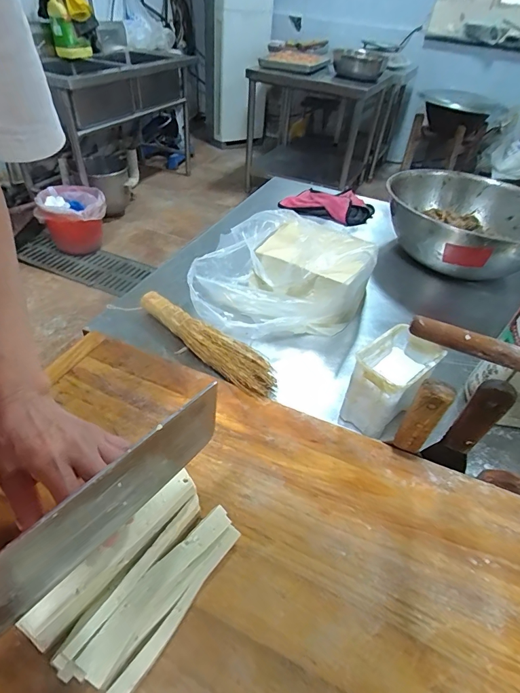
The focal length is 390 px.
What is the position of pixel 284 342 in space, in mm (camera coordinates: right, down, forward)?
(38, -7, 601)

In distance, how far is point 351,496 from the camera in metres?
0.396

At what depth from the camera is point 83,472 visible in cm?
29.1

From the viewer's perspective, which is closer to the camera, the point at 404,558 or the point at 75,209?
the point at 404,558

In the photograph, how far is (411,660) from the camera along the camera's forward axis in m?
0.300

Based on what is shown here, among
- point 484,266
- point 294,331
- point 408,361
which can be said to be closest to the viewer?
point 408,361

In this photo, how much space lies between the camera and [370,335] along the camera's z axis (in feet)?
2.098

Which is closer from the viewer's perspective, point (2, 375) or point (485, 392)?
point (2, 375)

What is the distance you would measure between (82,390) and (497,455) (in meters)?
0.511

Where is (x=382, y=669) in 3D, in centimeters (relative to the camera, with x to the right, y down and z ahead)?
(9.4, 24.7, 29.5)

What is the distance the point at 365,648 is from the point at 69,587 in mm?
231

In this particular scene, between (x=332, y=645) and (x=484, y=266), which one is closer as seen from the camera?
(x=332, y=645)

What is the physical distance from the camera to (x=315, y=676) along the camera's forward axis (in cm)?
28.8

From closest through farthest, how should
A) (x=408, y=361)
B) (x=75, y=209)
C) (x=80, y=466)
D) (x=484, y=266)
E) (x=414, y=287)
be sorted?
(x=80, y=466) → (x=408, y=361) → (x=484, y=266) → (x=414, y=287) → (x=75, y=209)

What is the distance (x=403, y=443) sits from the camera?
407mm

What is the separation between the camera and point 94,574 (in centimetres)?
28.9

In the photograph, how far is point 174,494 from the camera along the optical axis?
341 millimetres

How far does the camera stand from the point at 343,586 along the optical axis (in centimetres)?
33.5

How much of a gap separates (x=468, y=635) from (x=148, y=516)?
0.914 feet

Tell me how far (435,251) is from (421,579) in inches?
22.93

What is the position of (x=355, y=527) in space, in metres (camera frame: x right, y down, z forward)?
(0.092, 0.175, 0.372)

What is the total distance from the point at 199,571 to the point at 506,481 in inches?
13.01

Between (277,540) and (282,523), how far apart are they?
1.6cm
